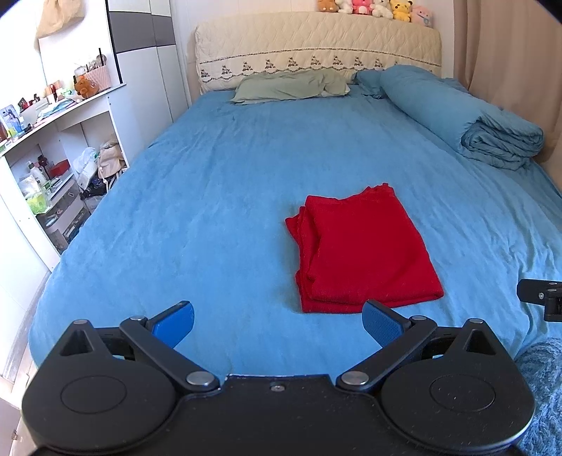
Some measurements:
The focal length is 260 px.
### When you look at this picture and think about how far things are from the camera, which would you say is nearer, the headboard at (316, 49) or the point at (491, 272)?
The point at (491, 272)

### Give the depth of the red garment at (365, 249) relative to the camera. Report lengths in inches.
16.5 inches

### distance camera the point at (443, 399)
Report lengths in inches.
1.7 inches

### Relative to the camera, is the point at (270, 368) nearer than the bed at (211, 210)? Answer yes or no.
Yes

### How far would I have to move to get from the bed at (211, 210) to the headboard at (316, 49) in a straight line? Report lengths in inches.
59.4 inches

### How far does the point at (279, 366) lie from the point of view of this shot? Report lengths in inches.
11.9 inches

